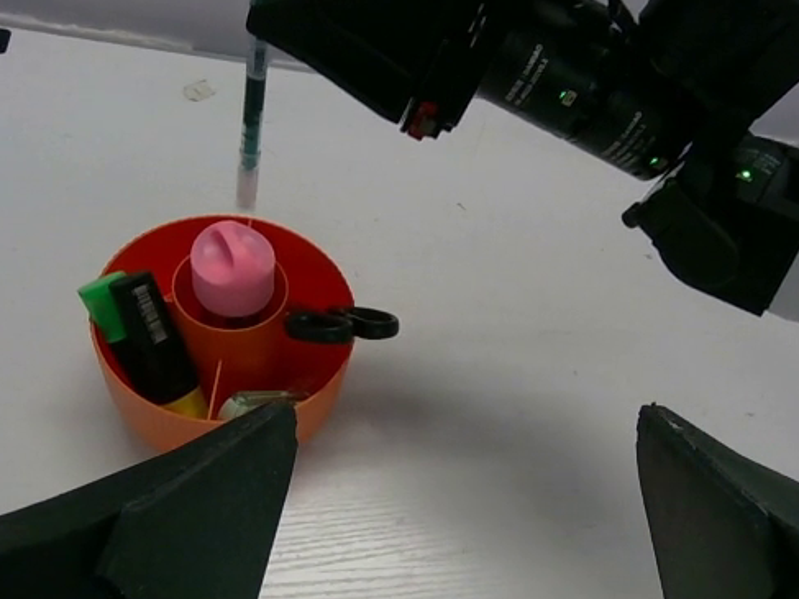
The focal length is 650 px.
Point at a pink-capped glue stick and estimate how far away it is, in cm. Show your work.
Location: (230, 268)
Endpoints: (229, 220), (237, 318)
Size in pixels = √((237 - 229)² + (318 - 220)²) = 98 px
Real size ≈ 5.3 cm
Distance from the camera = focal length · real size / size in pixels = 650 · 5.3 / 98 = 35.2 cm
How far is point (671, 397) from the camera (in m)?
0.583
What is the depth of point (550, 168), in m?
0.703
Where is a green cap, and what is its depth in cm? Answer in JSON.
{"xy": [104, 304], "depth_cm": 34.4}
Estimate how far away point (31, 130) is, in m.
0.519
